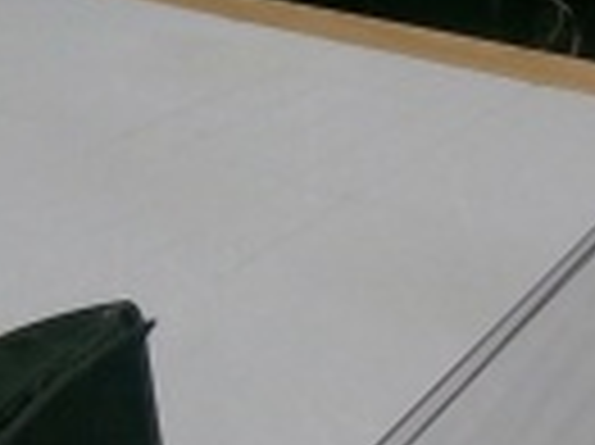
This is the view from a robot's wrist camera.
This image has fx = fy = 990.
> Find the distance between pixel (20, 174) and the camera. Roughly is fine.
0.44 metres.
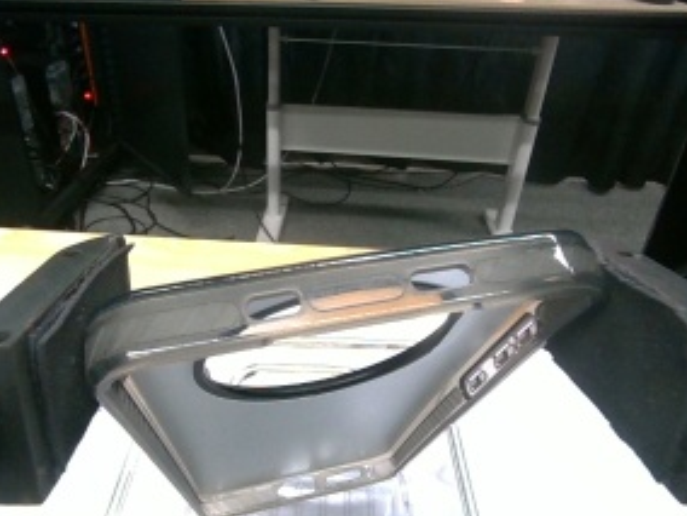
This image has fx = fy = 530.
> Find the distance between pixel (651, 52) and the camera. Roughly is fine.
1.87 metres.
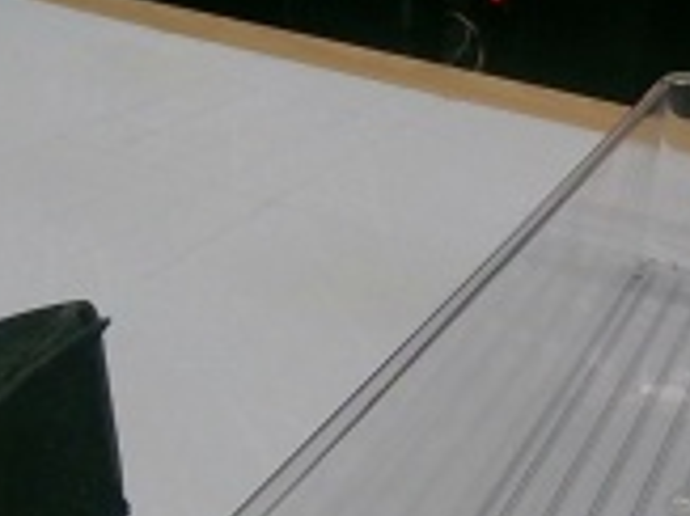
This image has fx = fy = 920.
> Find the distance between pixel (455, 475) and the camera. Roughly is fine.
0.21 metres.
